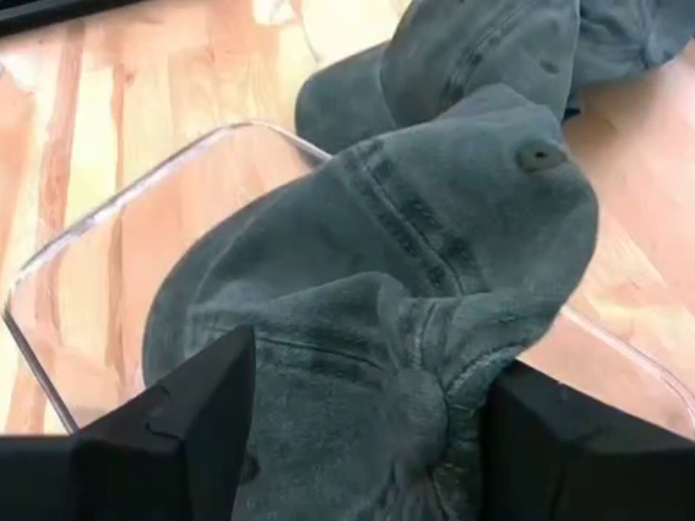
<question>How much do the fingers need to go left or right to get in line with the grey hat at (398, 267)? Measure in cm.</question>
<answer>Right by 1.6 cm.</answer>
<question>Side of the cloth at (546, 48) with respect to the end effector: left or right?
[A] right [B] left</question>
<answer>[A] right</answer>
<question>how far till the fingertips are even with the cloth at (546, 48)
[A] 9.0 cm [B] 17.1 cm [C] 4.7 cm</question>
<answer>[B] 17.1 cm</answer>
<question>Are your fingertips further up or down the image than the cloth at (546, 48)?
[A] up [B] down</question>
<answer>[B] down</answer>
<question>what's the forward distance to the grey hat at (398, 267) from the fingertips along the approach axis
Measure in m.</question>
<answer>0.015 m.</answer>
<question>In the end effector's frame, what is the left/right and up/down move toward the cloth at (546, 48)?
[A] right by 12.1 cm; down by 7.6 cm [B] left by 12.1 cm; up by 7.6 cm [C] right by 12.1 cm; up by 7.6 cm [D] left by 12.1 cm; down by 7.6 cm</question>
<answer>[C] right by 12.1 cm; up by 7.6 cm</answer>
